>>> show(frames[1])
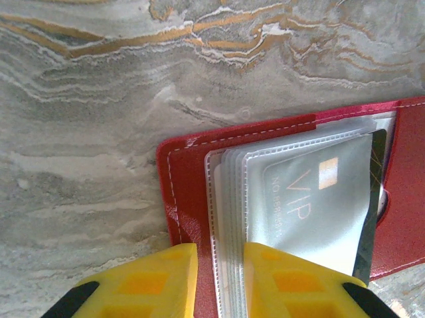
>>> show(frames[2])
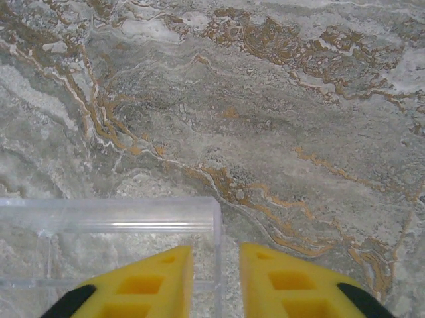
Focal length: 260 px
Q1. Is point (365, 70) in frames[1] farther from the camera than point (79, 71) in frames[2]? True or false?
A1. false

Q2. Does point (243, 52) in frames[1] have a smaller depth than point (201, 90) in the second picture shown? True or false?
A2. true

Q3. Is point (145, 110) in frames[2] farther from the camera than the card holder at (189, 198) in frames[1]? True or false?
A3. true

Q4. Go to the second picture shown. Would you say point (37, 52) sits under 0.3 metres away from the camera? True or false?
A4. true

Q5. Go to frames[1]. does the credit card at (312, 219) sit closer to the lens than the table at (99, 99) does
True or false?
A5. false

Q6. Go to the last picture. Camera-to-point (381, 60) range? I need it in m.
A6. 0.157 metres

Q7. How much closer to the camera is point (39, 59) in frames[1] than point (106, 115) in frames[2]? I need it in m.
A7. 0.101 metres

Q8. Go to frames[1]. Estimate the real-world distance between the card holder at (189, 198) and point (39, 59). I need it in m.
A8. 0.055 metres

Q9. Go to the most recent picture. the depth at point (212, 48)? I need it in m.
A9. 0.163 metres

